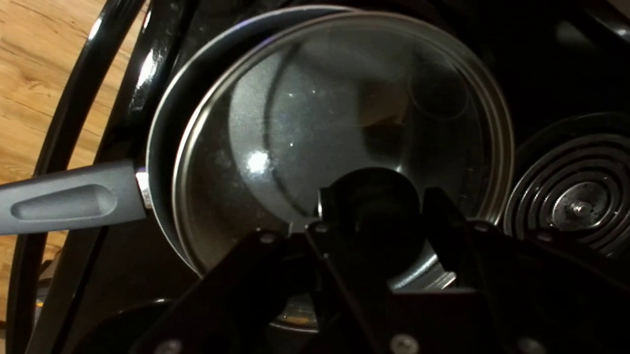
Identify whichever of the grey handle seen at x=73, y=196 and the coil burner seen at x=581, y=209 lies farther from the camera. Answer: It would be the coil burner.
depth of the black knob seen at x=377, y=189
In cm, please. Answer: Close to 15.8 centimetres.
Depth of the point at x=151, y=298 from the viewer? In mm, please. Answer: Its depth is about 347 millimetres.
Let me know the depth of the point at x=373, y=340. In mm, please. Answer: Roughly 70 millimetres.
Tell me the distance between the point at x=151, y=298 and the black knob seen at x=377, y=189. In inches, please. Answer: Around 11.3 inches, point to point.
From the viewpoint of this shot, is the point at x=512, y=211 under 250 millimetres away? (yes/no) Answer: No
